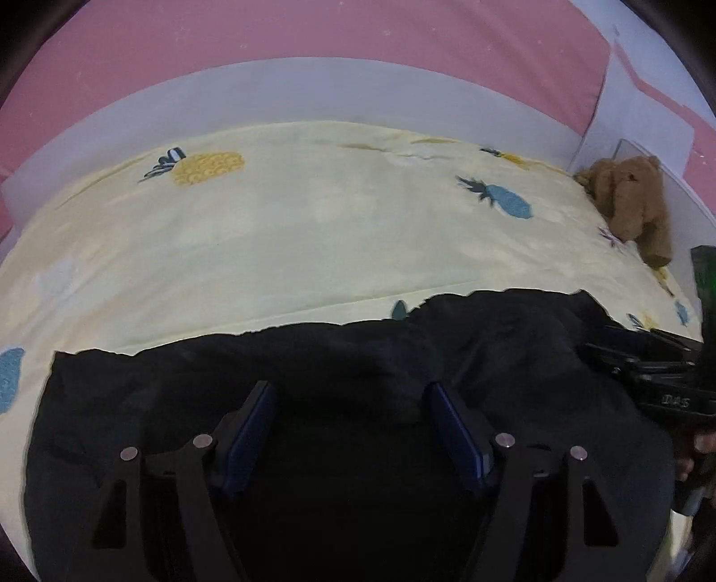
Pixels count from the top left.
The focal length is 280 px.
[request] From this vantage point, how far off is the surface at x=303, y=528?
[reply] 3 in
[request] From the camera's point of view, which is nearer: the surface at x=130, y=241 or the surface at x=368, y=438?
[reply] The surface at x=368, y=438
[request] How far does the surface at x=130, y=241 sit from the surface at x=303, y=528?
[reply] 13 in
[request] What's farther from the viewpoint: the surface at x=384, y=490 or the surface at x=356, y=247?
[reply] The surface at x=356, y=247
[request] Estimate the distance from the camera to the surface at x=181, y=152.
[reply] 13 in
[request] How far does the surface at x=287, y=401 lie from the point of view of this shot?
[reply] 5 in
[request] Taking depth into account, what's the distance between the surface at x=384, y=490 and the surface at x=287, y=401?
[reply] 2 in
